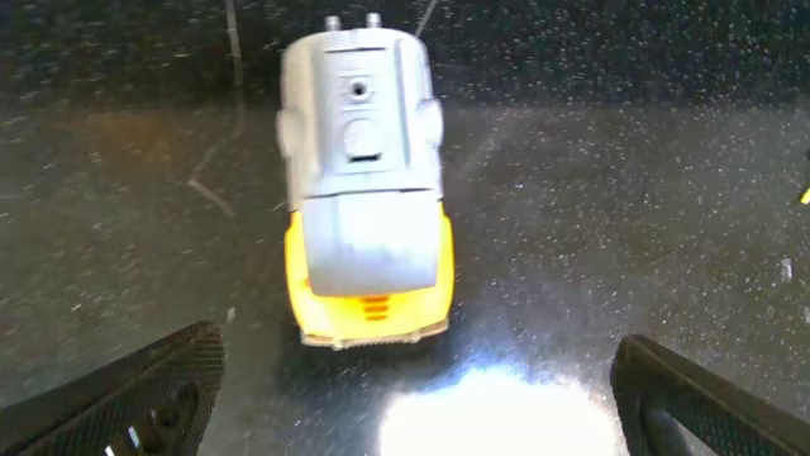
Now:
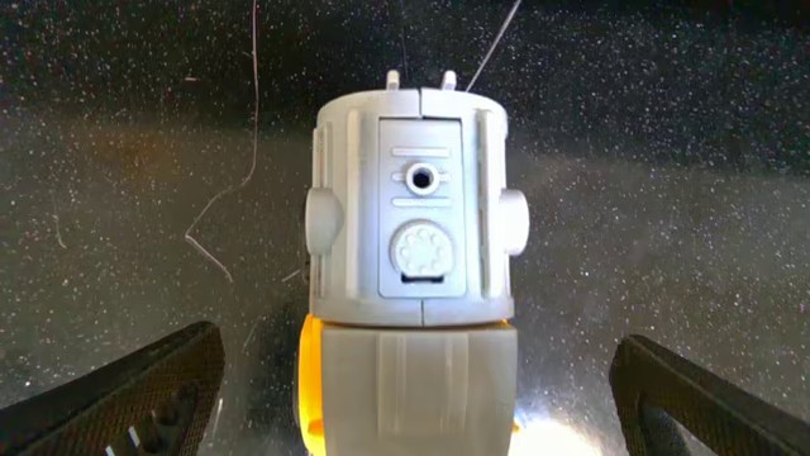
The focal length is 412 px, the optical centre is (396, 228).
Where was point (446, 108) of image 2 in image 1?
[374, 41]
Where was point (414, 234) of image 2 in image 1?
[355, 128]
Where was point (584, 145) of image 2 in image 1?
[510, 82]
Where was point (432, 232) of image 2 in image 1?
[368, 125]
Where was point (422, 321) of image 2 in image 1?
[366, 186]
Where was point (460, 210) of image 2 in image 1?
[387, 111]
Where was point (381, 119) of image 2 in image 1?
[326, 52]
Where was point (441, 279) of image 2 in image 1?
[376, 157]
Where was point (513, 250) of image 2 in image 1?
[433, 140]
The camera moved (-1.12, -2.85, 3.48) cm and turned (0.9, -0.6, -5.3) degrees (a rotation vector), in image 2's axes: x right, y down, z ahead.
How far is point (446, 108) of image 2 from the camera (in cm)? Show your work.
Match in image 1: (374, 41)
Lens distortion: small
Corrected for the turn = (374, 41) rotated by (-0.9, 0.6, 5.3) degrees = (395, 48)
Shift in y = 48 - 108 = -60 px
Pixels from centre = 48 - 228 = -180 px
Depth = (focal length * move down - pixels from centre * move ahead) / shift = (412 * (-2.85) - (-180) * 3.48) / (-60) = (-1174.2 - (-626.4)) / (-60) = -547.8 / (-60) = 9.1 cm
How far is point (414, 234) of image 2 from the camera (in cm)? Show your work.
Match in image 1: (355, 128)
Lens distortion: small
Corrected for the turn = (355, 128) rotated by (-0.9, 0.6, 5.3) degrees = (369, 132)
Shift in y = 132 - 234 = -102 px
Pixels from centre = 132 - 228 = -96 px
Depth = (focal length * move down - pixels from centre * move ahead) / shift = (412 * (-2.85) - (-96) * 3.48) / (-102) = (-1174.2 - (-334.08)) / (-102) = -840.12 / (-102) = 8.2 cm
